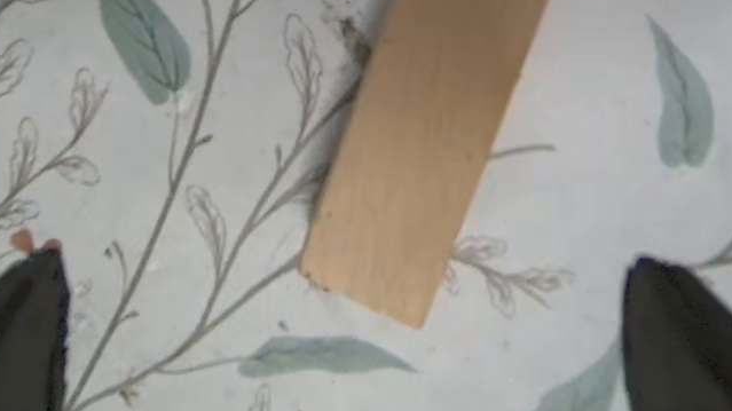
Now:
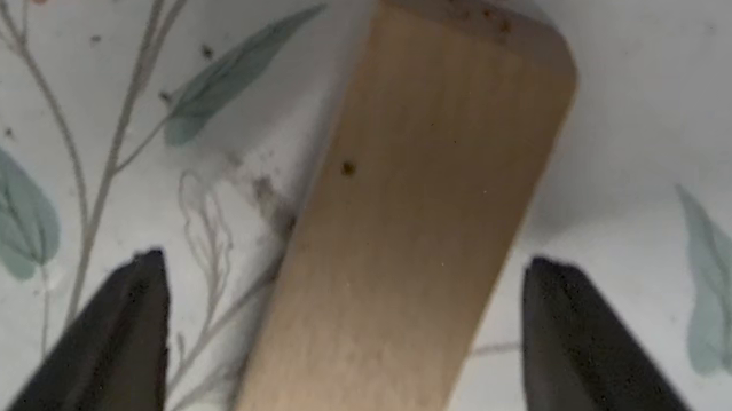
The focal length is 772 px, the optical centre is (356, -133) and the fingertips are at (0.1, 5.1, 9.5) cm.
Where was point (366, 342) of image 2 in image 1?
[429, 115]
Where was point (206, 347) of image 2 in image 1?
[298, 156]
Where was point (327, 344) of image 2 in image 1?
[401, 117]
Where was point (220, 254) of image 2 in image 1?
[312, 80]
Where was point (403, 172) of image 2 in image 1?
out of view
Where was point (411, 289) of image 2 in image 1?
[463, 73]
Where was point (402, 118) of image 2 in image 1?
out of view
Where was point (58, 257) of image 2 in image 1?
[188, 85]
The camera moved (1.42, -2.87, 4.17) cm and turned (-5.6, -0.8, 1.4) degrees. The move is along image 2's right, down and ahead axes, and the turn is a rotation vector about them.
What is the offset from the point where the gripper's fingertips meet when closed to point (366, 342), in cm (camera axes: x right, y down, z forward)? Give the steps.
Match in image 1: (429, 115)
Lens distortion: small
Corrected for the turn = (429, 115) rotated by (5.6, 0.8, -1.4) degrees = (443, 32)
Parallax in y = 32 - 342 = -310 px
Pixels from centre = 32 - (-133) = 165 px
Depth = (focal length · move down - pixels from centre · move ahead) / parallax = (772 · (-2.87) - 165 · 4.17) / (-310) = (-2215.64 - 688.05) / (-310) = -2903.69 / (-310) = 9.4 cm
Right of the camera ≈ 0.1 cm
Down from the camera ≈ 5.4 cm
Offset = (right, down, depth) - fingertips = (0.1, 5.4, 9.4) - (0.1, 5.1, 9.5) = (0.0, 0.3, -0.1) cm
Between the fingers? yes
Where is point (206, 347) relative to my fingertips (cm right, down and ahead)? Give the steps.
Match in image 1: (298, 156)
Lens distortion: small
Corrected for the turn = (298, 156) rotated by (5.6, 0.8, -1.4) degrees = (316, 74)
Parallax in y = 74 - 347 = -273 px
Pixels from centre = 74 - (-133) = 207 px
Depth = (focal length · move down - pixels from centre · move ahead) / parallax = (772 · (-2.87) - 207 · 4.17) / (-273) = (-2215.64 - 863.19) / (-273) = -3078.83 / (-273) = 11.3 cm
Right of the camera ≈ -2.2 cm
Down from the camera ≈ 6.6 cm
Offset = (right, down, depth) - fingertips = (-2.2, 6.6, 11.3) - (0.1, 5.1, 9.5) = (-2.3, 1.5, 1.8) cm
Between the fingers? no
